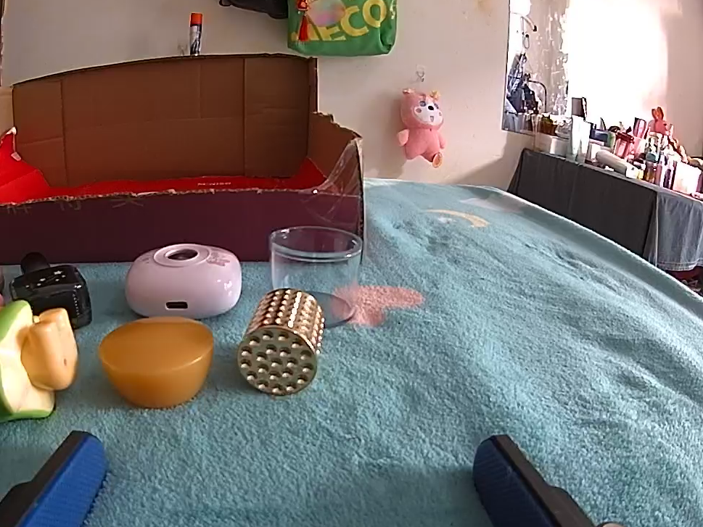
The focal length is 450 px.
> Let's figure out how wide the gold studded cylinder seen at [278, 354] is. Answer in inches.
approx. 0.9 in
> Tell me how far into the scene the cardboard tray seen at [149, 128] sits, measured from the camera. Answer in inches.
approx. 17.3 in
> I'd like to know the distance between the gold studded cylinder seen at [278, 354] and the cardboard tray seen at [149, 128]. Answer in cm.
approx. 40.2 cm
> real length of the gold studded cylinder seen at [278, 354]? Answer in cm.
approx. 3.6 cm
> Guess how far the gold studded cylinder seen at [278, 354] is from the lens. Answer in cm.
approx. 13.4 cm
